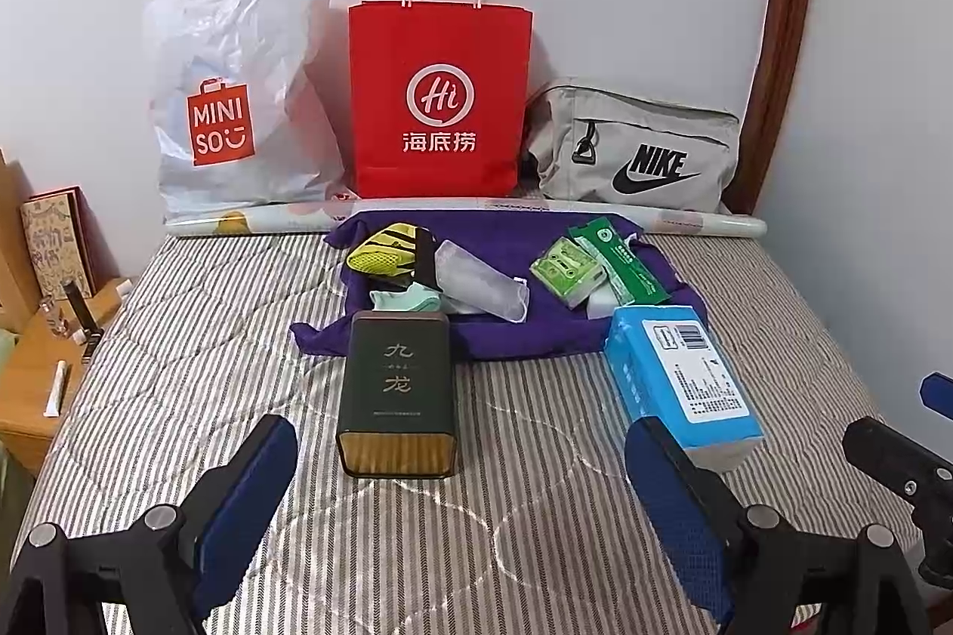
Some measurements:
Teleop here, how wide is the dark green tin so I can set the jaws? Tell me briefly.

The width of the dark green tin is 7.9 centimeters.

For this image, determine the depth of the blue tissue pack. Answer in a sentence.

The camera depth at the blue tissue pack is 33.1 centimeters.

I'd like the distance from the camera to the purple cloth. Answer in a sentence.

Measured from the camera, the purple cloth is 40.7 centimeters away.

Range to the red paper bag located at <439, 104>? Answer in a sentence.

The distance between the lens and the red paper bag located at <439, 104> is 55.3 centimeters.

Depth to the dark green tin, please. Answer in a sentence.

The estimated depth of the dark green tin from the camera is 30.7 centimeters.

Which is nearer to the camera, would you say: the grey Nike bag located at <636, 149> or the striped mattress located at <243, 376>? Answer in a sentence.

Of the striped mattress and the grey Nike bag located at <636, 149>, the one nearer the lens is the striped mattress.

Does the rolled paper tube or the white Miniso bag located at <228, 104> sit farther from the camera? Answer in a sentence.

Seen from the camera, of the rolled paper tube and the white Miniso bag located at <228, 104> the further one is the rolled paper tube.

